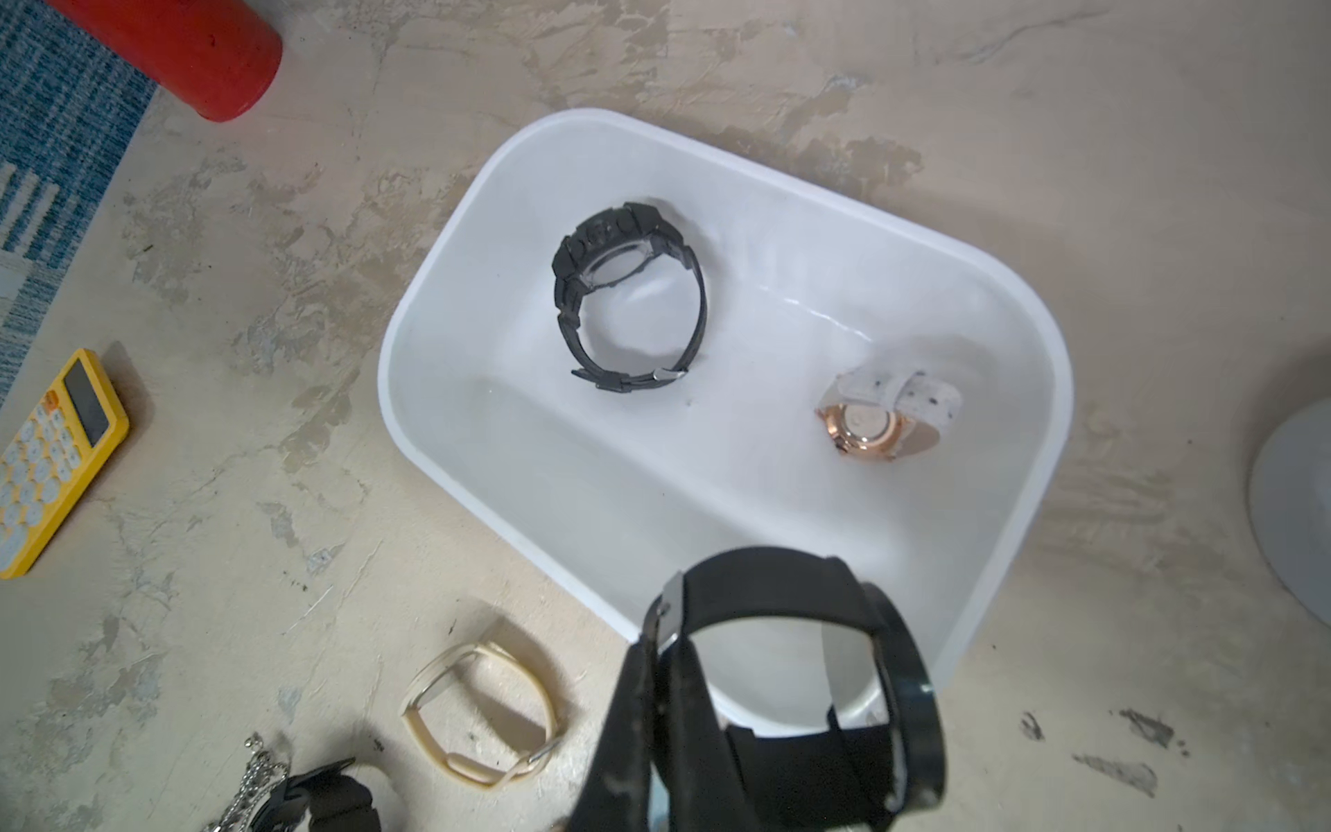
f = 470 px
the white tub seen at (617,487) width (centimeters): 16.8
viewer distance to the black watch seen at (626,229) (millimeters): 218
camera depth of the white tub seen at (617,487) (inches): 9.4
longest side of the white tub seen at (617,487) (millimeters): 256
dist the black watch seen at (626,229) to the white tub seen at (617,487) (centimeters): 11.7
